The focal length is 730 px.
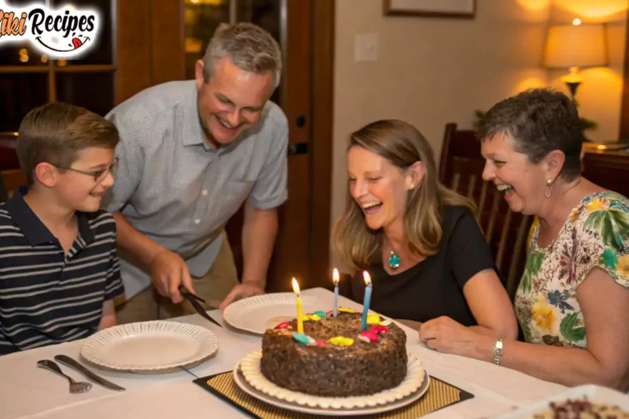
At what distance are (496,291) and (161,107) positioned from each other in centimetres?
112

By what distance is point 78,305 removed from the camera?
1855mm

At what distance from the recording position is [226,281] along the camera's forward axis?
2.61 metres

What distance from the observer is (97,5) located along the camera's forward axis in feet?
10.3

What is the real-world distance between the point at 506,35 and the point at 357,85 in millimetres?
1170

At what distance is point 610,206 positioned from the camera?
5.25 feet

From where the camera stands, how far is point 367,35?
394 cm

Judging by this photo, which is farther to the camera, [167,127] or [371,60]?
[371,60]

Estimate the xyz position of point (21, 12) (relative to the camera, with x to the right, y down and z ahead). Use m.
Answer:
(-1.18, -0.79, 2.93)

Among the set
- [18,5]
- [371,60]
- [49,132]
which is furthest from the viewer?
[371,60]

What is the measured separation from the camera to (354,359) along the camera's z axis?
1194 mm

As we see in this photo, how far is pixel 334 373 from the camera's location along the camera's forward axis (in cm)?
119

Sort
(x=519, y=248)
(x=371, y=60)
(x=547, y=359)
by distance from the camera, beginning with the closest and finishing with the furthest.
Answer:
(x=547, y=359)
(x=519, y=248)
(x=371, y=60)

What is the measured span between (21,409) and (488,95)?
12.5 feet

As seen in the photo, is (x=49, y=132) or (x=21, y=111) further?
(x=21, y=111)

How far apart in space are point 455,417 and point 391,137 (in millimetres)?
869

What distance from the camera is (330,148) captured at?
12.8 ft

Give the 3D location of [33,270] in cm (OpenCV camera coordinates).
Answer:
(-68, 15, 176)

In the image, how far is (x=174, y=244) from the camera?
7.84 feet

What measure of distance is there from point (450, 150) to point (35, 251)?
5.90 ft

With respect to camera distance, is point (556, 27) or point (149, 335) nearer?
point (149, 335)

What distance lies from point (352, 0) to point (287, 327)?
9.42 ft

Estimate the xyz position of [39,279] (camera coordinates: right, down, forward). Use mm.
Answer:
(-670, 171, 1773)
